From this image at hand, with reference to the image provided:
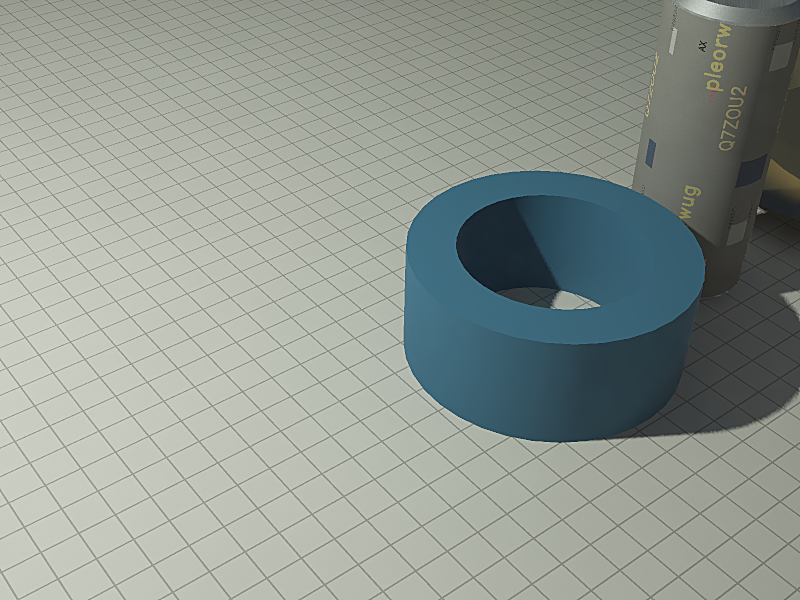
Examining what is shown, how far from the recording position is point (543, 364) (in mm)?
387

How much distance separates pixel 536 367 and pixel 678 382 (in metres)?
0.076

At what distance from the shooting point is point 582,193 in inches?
17.98

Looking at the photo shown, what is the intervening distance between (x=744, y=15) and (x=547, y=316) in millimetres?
130

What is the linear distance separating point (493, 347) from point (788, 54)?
15.6 centimetres

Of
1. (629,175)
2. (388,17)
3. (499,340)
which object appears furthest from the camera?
(388,17)

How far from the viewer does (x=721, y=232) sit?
0.452 m

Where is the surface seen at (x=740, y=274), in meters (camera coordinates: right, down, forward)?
(0.150, -0.011, 0.484)

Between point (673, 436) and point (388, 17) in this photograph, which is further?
point (388, 17)

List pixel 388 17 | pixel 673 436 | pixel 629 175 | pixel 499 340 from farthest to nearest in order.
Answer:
pixel 388 17, pixel 629 175, pixel 673 436, pixel 499 340

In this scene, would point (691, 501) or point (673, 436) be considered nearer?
point (691, 501)

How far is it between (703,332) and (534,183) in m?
0.095

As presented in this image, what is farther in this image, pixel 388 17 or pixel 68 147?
pixel 388 17

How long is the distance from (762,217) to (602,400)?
184mm

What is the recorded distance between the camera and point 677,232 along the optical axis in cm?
43.5

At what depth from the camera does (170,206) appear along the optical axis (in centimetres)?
53.0

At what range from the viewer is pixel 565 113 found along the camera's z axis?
0.611 meters

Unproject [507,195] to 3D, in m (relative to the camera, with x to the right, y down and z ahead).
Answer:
(0.044, -0.043, 0.454)

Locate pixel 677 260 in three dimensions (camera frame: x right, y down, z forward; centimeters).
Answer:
(10.6, -1.5, 42.0)

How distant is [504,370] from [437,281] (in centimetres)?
4.2

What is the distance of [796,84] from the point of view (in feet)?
2.079

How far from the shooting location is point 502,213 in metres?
0.456

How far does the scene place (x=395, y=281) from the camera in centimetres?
48.6
